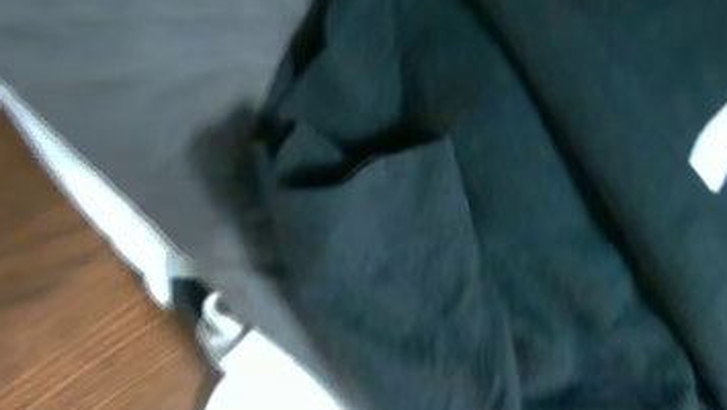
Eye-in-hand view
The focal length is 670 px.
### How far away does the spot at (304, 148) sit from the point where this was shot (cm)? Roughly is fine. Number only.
17

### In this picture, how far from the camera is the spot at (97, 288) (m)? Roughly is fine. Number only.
0.21

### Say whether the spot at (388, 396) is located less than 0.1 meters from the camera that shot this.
No

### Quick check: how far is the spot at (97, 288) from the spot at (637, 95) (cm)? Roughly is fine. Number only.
17

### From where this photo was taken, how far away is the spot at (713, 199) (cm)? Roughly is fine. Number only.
20

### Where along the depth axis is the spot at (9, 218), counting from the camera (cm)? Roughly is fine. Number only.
20

